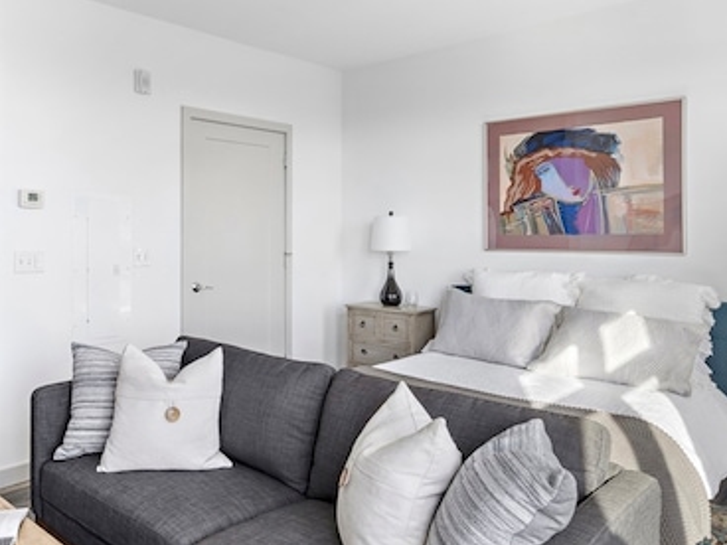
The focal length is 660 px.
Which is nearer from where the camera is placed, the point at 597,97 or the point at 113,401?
the point at 113,401

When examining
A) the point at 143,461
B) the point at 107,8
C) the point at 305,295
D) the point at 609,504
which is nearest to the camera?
the point at 609,504

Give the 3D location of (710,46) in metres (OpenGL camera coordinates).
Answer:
(1.82, 1.20, -3.86)

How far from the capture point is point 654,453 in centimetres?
240

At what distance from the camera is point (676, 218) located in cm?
396

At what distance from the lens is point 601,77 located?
4.20 metres

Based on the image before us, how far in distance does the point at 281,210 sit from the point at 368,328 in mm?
1108

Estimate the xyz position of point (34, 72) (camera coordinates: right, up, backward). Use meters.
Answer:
(-1.74, 1.06, -3.30)

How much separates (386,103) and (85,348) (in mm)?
3370

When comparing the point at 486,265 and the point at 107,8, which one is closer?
the point at 107,8

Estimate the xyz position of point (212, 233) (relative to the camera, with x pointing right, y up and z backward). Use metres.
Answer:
(-1.04, 0.26, -4.42)

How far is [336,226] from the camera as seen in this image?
542cm

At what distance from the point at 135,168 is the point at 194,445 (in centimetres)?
219

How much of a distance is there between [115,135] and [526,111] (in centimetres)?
261

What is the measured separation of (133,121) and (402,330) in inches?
88.3

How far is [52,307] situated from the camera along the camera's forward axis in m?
3.41

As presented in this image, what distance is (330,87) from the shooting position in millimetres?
5346

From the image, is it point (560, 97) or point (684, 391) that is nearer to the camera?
point (684, 391)

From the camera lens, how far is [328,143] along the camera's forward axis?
5.35m

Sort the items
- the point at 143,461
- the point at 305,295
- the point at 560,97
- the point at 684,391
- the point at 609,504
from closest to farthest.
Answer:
the point at 609,504, the point at 143,461, the point at 684,391, the point at 560,97, the point at 305,295

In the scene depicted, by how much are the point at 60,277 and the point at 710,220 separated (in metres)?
3.56

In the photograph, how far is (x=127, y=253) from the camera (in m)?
3.81

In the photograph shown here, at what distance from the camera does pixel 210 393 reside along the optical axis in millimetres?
2305
